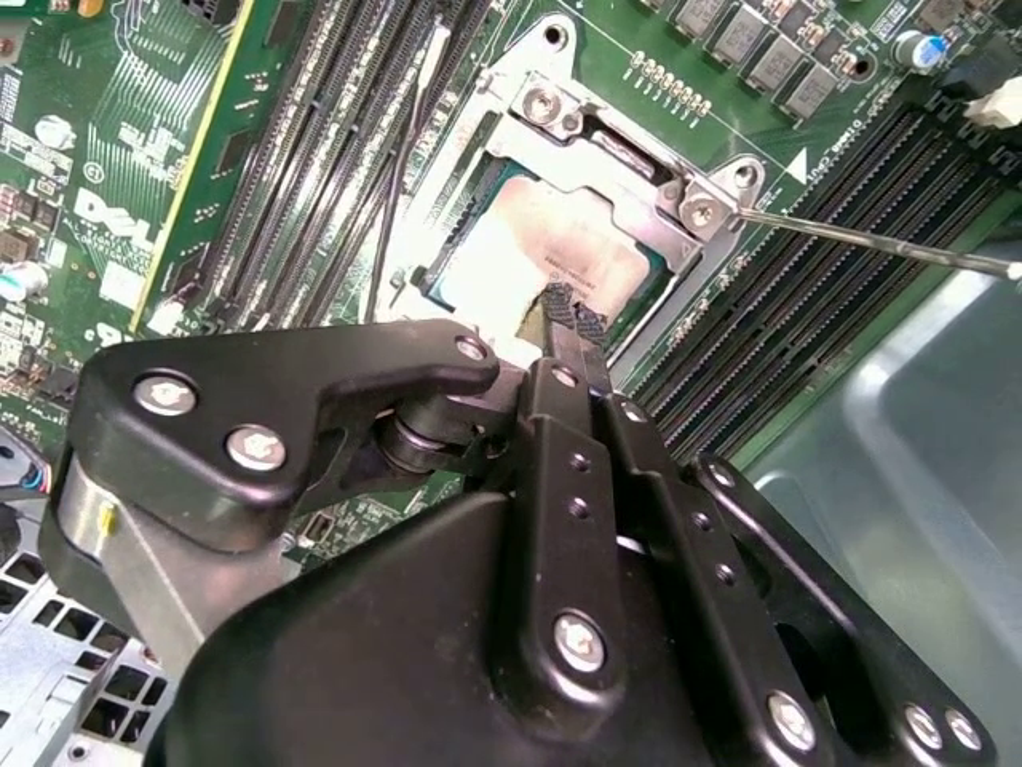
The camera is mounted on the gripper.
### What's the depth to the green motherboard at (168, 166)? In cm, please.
Roughly 15.8 centimetres from the viewpoint.

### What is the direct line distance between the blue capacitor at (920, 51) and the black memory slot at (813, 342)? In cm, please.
Just about 7.3 centimetres.

